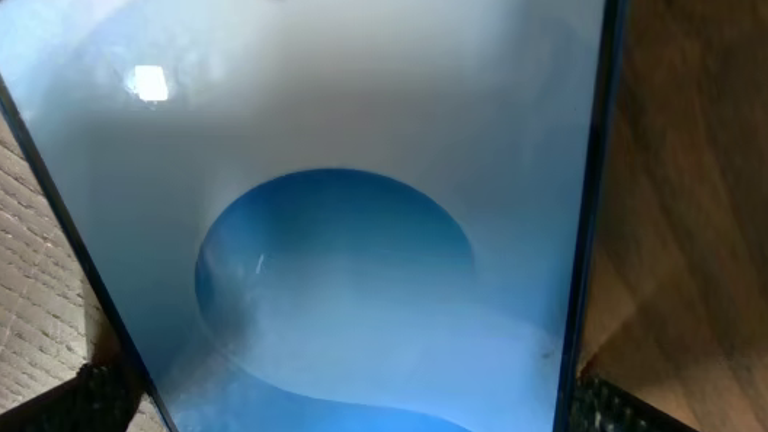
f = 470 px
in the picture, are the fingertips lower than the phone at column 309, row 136 Yes.
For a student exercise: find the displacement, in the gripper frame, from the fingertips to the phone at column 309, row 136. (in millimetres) Left 4 mm, up 56 mm, back 9 mm.
